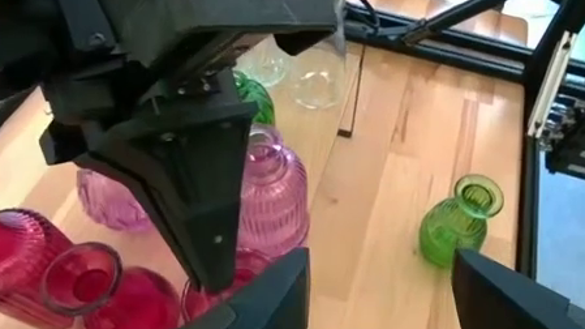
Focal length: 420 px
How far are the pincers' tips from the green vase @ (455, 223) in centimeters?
Around 35.7 centimeters, I'd say.
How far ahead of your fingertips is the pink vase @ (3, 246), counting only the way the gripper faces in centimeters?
That'd be 11.4 centimeters.
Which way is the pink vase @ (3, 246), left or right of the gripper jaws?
Hmm, left.
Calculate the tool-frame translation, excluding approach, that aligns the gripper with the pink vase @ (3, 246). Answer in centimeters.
Move the gripper 20.2 centimeters left and 5.4 centimeters down.
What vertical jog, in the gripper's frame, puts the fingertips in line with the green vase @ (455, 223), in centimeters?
You'd move 13.0 centimeters down.
